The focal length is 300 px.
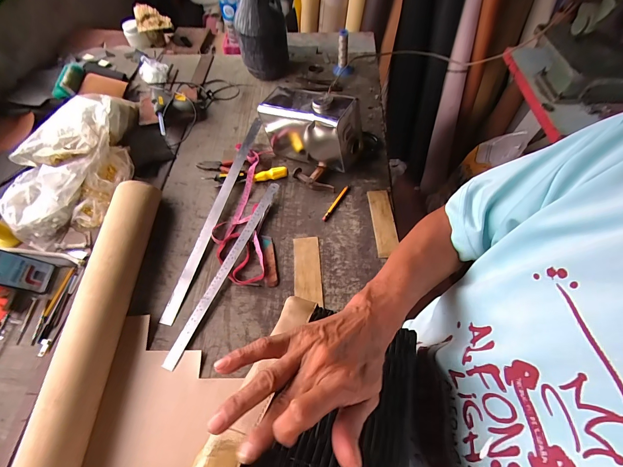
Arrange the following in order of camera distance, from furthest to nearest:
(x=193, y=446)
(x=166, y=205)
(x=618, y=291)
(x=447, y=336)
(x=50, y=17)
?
(x=50, y=17)
(x=166, y=205)
(x=193, y=446)
(x=447, y=336)
(x=618, y=291)

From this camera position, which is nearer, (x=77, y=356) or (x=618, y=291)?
(x=618, y=291)

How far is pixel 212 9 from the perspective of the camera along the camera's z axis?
1857 mm

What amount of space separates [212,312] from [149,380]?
17.0 centimetres

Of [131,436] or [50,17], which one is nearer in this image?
[131,436]

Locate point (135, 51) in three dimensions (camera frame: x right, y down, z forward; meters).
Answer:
(-0.688, -0.710, 1.184)

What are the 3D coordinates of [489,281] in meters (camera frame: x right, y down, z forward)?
(0.183, 0.049, 0.312)

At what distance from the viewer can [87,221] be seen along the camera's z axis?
0.782m

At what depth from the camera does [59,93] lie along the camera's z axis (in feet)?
3.328

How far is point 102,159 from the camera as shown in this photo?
2.591ft

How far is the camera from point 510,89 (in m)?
1.646

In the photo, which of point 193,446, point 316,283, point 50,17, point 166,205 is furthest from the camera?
point 50,17

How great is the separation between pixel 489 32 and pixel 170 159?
1.532m

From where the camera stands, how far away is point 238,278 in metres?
0.699

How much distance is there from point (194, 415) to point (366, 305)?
1.506 feet

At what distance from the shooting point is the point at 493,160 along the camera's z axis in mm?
1326

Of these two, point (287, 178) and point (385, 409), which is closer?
point (385, 409)

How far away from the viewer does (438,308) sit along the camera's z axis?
0.421 metres

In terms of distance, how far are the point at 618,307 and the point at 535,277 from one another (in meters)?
0.060

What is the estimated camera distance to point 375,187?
0.827m

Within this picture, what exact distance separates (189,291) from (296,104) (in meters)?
0.504

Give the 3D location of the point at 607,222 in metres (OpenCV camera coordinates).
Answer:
(0.212, -0.008, 0.218)

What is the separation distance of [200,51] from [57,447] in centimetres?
127.0
